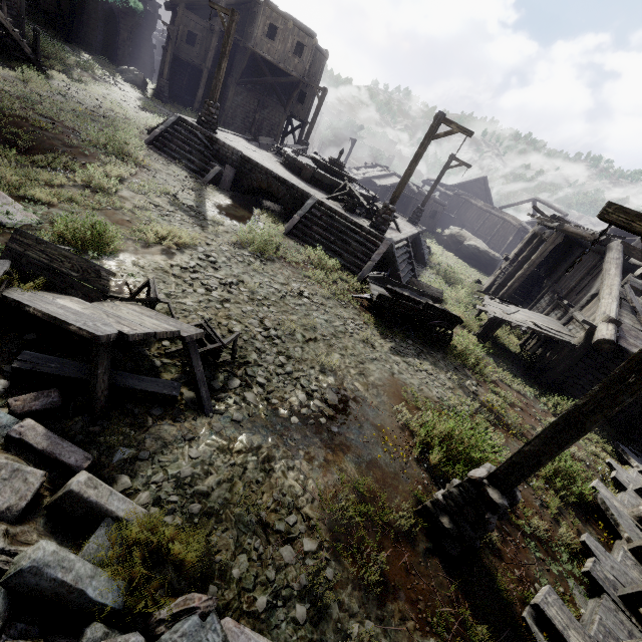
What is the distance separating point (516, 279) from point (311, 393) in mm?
14467

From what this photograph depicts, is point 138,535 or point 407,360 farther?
point 407,360

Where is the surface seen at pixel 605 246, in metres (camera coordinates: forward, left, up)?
(14.36, -12.72, 3.34)

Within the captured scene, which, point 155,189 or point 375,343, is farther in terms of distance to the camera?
point 155,189

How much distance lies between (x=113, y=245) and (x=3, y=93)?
10.2 meters

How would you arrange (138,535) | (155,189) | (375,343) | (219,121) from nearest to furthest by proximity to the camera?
(138,535)
(375,343)
(155,189)
(219,121)

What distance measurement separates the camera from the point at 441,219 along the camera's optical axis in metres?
44.7

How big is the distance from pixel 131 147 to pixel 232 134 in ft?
25.0

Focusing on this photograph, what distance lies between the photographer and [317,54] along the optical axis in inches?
1115

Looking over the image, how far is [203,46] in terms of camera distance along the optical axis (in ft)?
88.5

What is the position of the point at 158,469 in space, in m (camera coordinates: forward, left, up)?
(3.81, 1.92, -1.77)

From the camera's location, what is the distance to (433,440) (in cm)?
615

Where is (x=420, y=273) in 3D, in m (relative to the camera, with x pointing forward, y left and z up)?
(18.31, -5.69, 2.72)

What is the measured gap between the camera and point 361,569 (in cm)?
392

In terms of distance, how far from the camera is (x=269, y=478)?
4.33 metres

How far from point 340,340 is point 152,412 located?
15.7 feet

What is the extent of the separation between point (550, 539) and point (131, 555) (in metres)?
6.73

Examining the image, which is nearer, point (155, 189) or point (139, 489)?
point (139, 489)

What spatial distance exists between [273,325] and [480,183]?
50.2m

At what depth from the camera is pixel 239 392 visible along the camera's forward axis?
531cm

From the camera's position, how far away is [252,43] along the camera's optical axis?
79.9 ft

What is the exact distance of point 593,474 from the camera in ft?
27.4

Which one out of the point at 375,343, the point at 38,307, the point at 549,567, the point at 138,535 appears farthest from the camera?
the point at 375,343
